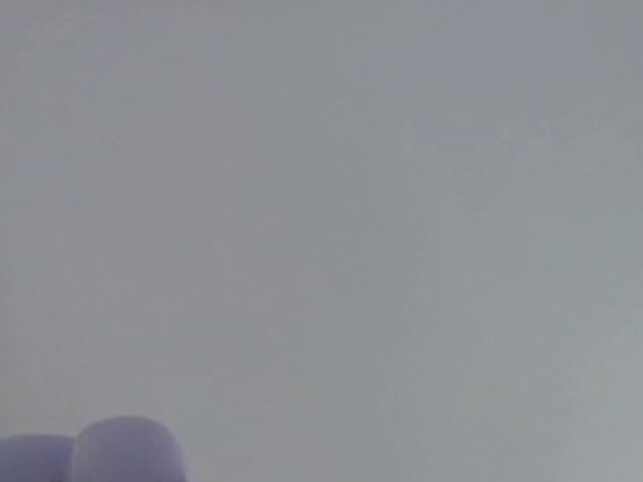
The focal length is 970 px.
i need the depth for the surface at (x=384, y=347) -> Around 0.937 m.
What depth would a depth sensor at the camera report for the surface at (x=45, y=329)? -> Maybe 0.842 m.
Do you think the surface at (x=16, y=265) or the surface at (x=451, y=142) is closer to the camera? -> The surface at (x=16, y=265) is in front.
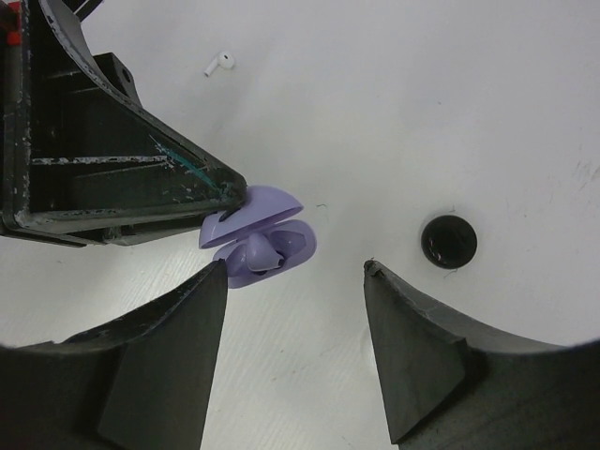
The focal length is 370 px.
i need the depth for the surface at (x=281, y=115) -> Around 0.352 m.
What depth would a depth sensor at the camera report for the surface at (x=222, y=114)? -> Maybe 0.350 m.
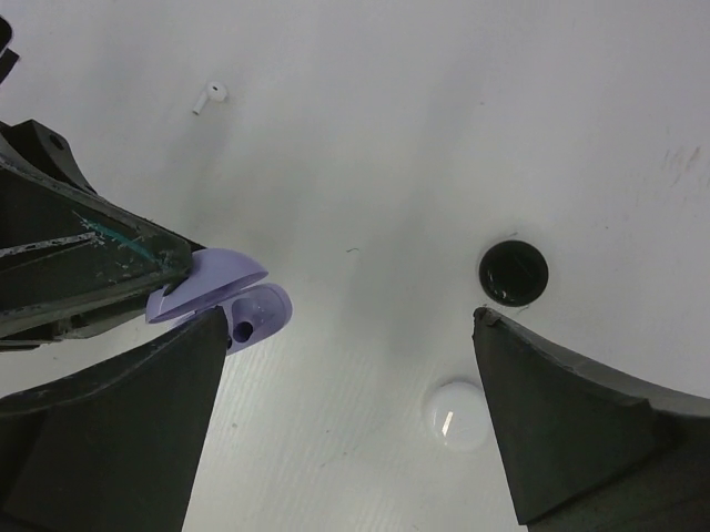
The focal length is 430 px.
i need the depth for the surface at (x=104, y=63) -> Around 0.358 m.
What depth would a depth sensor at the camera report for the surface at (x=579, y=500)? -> Maybe 0.081 m.
